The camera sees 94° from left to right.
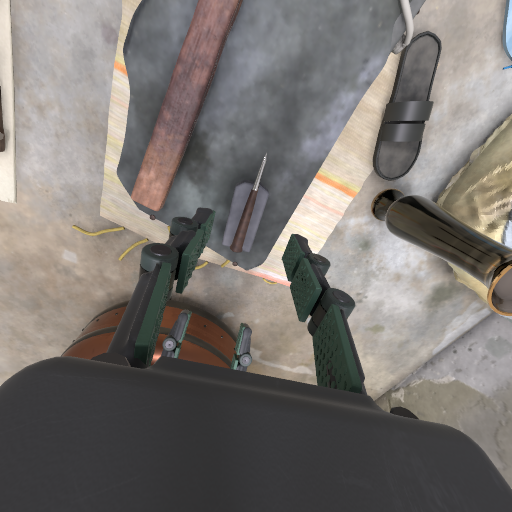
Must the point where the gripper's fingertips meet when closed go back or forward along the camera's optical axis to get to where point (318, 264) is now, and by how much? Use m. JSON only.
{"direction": "back", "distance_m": 0.021}

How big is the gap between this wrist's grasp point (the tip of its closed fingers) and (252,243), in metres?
0.149

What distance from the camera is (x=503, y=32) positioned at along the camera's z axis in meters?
0.422

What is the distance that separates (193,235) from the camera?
0.432 ft

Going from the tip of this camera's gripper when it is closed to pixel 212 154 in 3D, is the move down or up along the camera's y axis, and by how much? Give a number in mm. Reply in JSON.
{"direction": "up", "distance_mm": 115}

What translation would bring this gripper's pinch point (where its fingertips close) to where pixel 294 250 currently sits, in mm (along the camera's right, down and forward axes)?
(32, 2, -1)

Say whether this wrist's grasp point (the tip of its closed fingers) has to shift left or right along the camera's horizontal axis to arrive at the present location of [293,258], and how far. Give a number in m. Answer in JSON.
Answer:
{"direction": "right", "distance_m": 0.031}

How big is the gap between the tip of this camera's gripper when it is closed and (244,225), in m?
0.127

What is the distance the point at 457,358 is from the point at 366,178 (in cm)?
67.3

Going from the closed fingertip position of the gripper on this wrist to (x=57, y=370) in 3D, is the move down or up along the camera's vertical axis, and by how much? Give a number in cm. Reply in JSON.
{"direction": "down", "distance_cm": 2.4}

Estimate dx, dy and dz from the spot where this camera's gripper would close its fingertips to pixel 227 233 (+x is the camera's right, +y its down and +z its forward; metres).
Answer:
(-0.033, -0.023, 0.140)

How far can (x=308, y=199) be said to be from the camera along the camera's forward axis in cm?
56.0

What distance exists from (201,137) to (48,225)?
0.548 meters

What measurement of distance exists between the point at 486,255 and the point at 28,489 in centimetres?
42.6

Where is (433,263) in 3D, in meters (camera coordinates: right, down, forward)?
(0.482, 0.020, 0.648)

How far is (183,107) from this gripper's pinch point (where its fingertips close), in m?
0.177

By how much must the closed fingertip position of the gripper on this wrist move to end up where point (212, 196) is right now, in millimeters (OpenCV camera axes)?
(-52, -71, 138)

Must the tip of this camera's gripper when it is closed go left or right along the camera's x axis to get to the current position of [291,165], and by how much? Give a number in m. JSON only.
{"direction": "right", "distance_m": 0.048}

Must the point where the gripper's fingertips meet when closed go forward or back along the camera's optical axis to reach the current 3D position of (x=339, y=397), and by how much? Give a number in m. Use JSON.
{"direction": "back", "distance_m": 0.115}

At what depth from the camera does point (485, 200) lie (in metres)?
0.453
